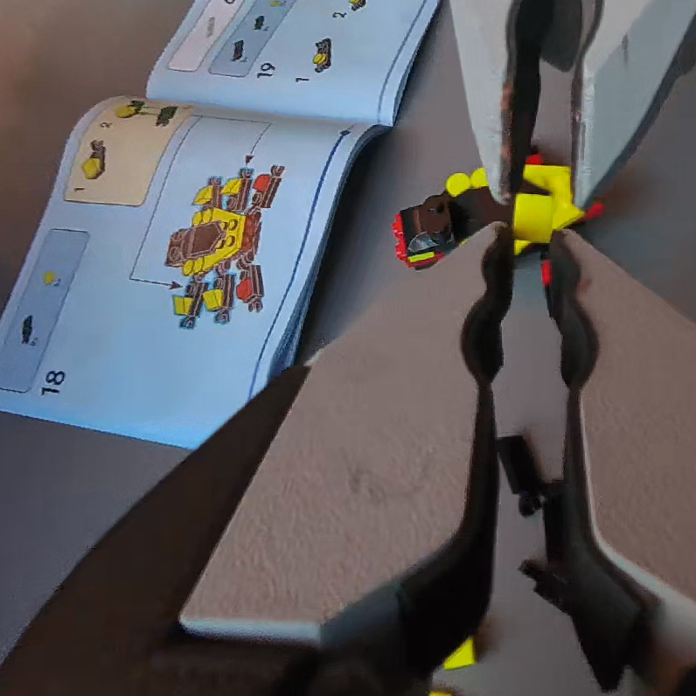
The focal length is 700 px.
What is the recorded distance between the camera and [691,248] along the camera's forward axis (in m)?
0.207

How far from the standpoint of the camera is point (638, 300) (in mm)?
99

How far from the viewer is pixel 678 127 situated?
0.226 meters

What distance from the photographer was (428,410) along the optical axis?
0.090 m

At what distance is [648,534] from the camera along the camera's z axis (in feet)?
0.224

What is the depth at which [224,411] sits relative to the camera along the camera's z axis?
0.225 m

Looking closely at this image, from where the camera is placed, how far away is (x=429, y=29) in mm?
280
